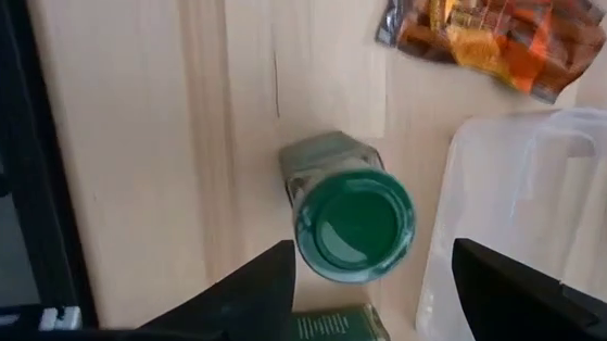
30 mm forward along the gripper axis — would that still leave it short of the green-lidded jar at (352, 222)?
No

